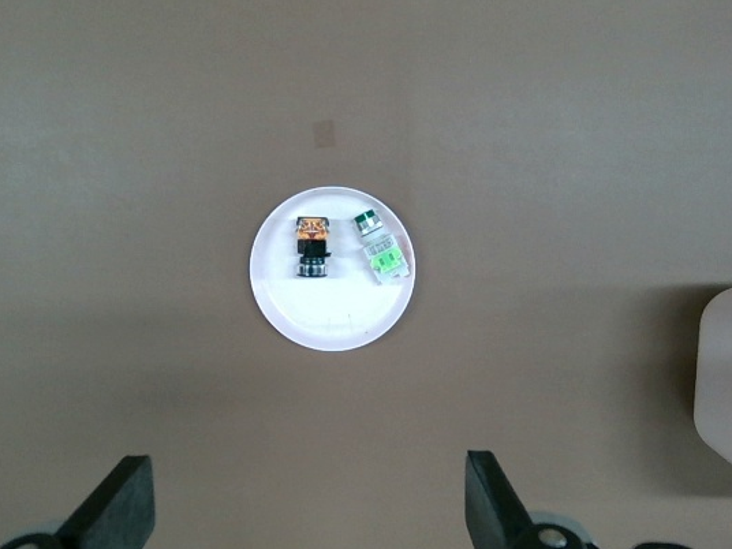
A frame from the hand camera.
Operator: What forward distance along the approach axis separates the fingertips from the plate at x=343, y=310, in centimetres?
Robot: About 44.5 centimetres, forward only.
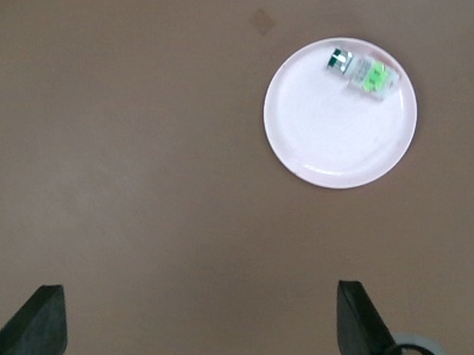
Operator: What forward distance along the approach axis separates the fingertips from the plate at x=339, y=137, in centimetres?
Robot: About 41.7 centimetres, forward only.
